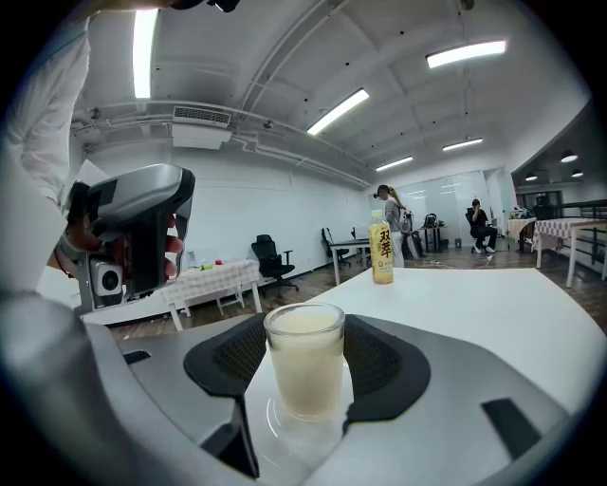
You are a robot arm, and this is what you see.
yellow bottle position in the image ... 383,250
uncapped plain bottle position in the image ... Not in the image.
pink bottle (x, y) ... Not in this picture.
